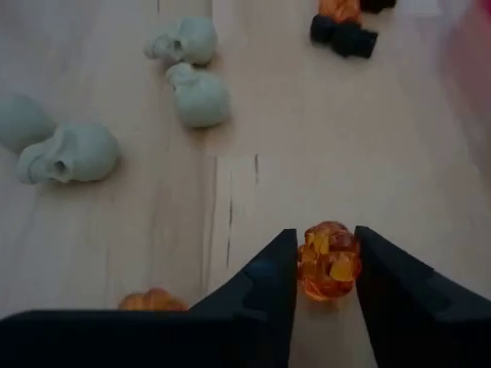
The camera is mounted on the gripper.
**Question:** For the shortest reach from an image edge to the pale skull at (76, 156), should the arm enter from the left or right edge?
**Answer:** Left

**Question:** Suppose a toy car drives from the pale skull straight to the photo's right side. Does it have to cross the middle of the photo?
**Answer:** Yes

